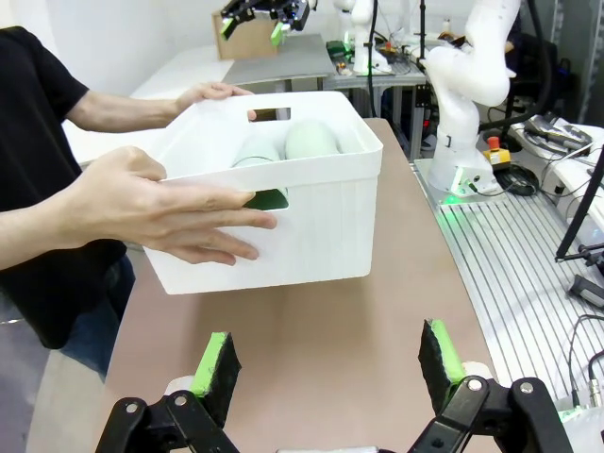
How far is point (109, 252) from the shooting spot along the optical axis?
2.148 feet

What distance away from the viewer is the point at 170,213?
261mm

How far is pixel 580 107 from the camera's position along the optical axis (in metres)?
2.40

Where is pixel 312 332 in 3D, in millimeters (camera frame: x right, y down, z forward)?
(13, 151, 508)

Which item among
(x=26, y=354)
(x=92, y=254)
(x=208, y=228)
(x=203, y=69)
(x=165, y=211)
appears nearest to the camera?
(x=165, y=211)

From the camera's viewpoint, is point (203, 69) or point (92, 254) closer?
point (92, 254)

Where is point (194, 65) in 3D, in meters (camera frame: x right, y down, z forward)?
(-0.831, -1.280, 2.288)

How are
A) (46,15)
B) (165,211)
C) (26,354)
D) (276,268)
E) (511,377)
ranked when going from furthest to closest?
(26,354), (46,15), (511,377), (276,268), (165,211)

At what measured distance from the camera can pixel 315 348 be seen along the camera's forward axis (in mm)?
486

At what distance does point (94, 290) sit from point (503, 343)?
2.766 feet

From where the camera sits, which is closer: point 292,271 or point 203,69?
point 292,271

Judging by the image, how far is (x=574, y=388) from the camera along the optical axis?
446mm

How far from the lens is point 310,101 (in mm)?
566

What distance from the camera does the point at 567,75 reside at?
2373 mm

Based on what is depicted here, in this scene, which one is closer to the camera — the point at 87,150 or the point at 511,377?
the point at 511,377

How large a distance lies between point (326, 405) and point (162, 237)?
31.0 centimetres

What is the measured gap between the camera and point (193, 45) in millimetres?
3072

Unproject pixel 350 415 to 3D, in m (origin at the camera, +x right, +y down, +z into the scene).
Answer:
(0.061, 0.241, 0.406)

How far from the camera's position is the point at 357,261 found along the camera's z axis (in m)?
0.40

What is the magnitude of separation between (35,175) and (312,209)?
0.46m

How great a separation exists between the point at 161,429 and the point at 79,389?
183.7 cm

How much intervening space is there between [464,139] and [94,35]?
2.20m

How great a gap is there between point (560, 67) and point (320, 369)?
12.385 feet
